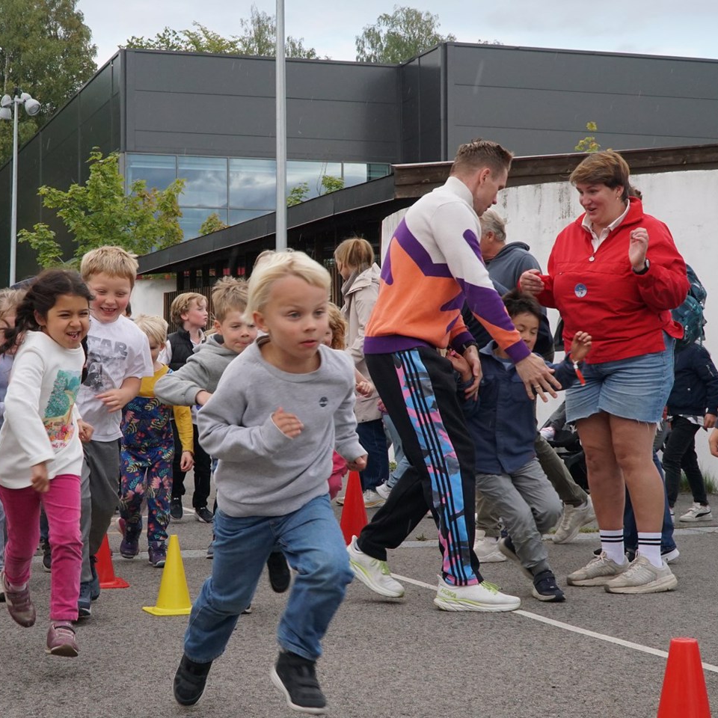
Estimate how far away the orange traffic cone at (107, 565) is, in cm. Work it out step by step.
Opposite edges: (104, 534), (128, 587)
True span ≈ 35.9 cm
Span in pixels = √((128 − 104)² + (587 − 534)²) = 58 px
Focal length ≈ 1180 px
Depth = focal length × true span ÷ span in pixels = 1180 × 35.9 ÷ 58 = 730.4 cm
